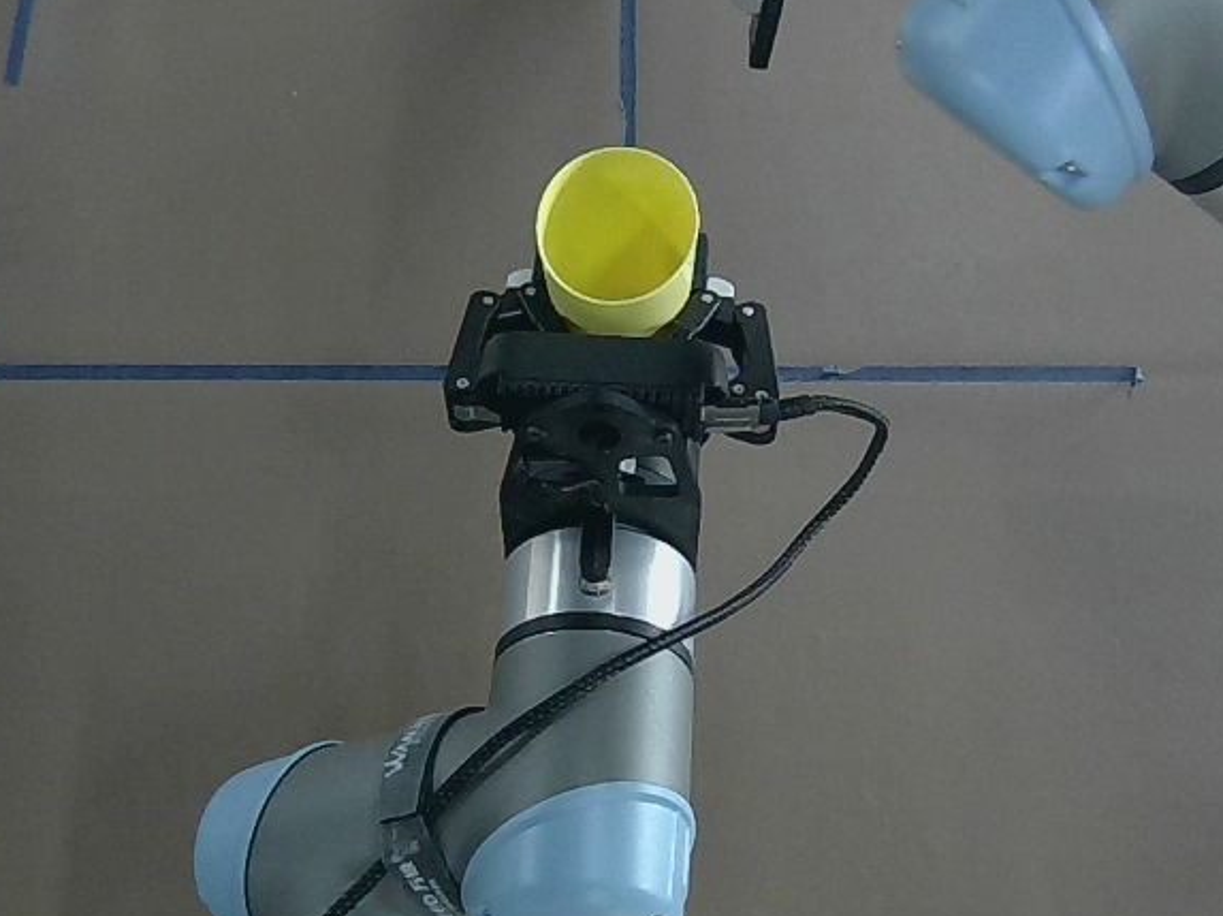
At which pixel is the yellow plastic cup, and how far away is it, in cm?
(617, 229), 63.2 cm
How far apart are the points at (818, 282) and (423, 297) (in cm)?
24.4
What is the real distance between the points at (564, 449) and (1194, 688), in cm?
46.4
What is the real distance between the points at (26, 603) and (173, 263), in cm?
23.0
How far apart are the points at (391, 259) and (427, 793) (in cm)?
49.4
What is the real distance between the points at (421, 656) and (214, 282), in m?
0.281
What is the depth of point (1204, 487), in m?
0.875
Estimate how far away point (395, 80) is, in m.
0.973
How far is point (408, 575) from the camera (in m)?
0.851
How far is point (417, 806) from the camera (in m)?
0.532
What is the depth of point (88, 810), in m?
0.801
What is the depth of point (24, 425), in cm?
88.3
